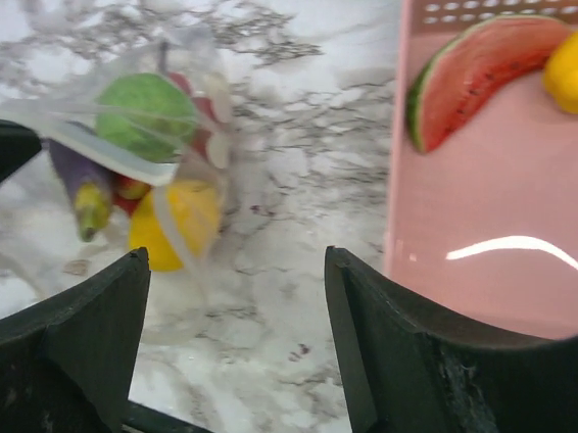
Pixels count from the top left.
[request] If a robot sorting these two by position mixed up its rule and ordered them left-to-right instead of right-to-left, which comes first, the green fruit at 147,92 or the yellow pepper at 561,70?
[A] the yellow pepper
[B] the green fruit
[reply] [B]
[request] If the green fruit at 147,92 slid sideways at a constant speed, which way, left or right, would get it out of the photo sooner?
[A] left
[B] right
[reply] [A]
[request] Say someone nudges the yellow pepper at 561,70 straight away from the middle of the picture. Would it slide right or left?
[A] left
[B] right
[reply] [B]
